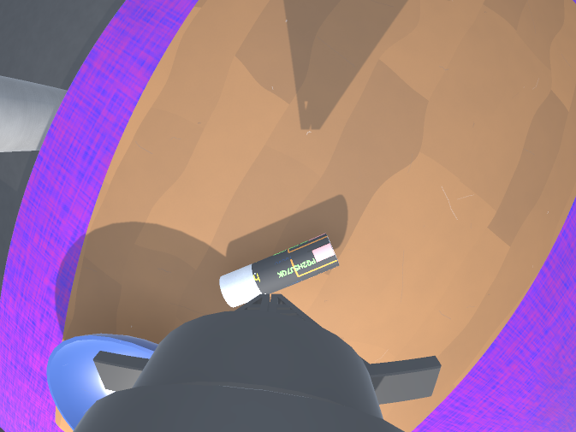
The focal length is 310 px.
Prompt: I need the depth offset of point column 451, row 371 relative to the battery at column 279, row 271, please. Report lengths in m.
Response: 0.039 m

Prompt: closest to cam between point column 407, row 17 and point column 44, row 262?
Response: point column 407, row 17

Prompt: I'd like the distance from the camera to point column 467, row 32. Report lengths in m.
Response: 0.159 m

